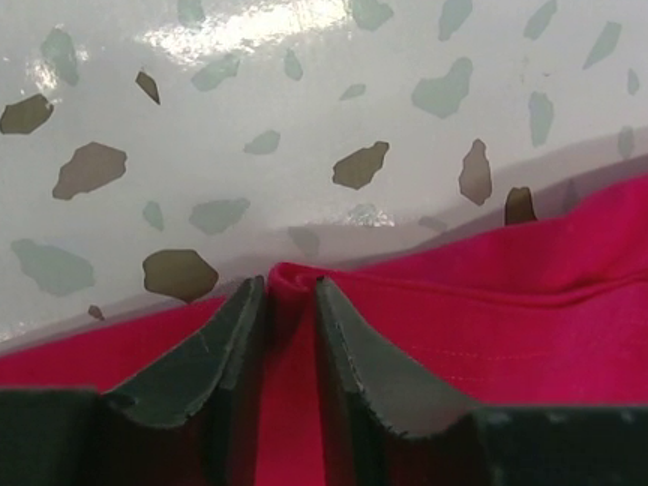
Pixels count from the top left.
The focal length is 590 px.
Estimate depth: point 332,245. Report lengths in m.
~0.180 meters

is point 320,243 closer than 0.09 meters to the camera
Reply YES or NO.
NO

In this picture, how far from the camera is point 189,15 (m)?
~0.150 meters

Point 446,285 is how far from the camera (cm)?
~17.4 centimeters

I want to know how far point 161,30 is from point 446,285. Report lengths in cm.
~10.6 centimeters

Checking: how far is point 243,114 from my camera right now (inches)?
~6.3 inches

